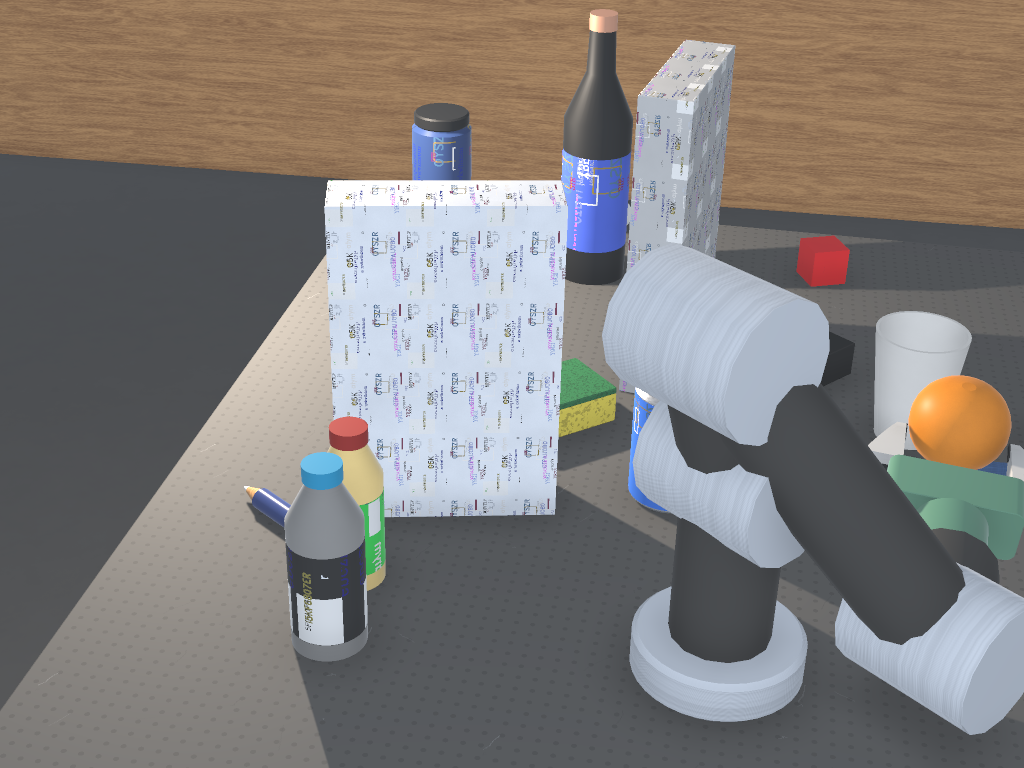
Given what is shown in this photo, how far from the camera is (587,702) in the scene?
1088 mm

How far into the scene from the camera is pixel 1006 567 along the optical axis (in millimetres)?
1245

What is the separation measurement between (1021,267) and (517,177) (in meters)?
2.382

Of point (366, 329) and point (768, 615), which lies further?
point (366, 329)

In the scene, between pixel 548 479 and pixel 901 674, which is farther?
pixel 548 479

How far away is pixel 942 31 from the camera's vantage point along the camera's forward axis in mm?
3701

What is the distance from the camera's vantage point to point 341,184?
1.187 metres

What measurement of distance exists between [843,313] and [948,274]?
0.592ft

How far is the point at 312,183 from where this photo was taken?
4.084 m

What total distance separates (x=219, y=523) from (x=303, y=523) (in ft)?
0.751

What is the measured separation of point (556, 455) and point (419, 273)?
8.05 inches

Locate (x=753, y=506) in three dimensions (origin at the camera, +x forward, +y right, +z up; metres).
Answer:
(0.972, 0.156, -0.079)

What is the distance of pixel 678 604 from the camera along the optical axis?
1079 mm

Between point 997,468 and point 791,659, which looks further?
point 997,468

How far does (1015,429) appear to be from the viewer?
144.3cm

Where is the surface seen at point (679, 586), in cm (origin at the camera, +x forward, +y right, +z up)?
(107.2, 12.0, -14.5)

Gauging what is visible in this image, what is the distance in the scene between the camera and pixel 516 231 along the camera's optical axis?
3.825ft

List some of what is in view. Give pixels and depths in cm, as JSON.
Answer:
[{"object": "cube", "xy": [822, 261], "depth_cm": 170.2}, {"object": "cup", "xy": [913, 366], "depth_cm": 135.3}]
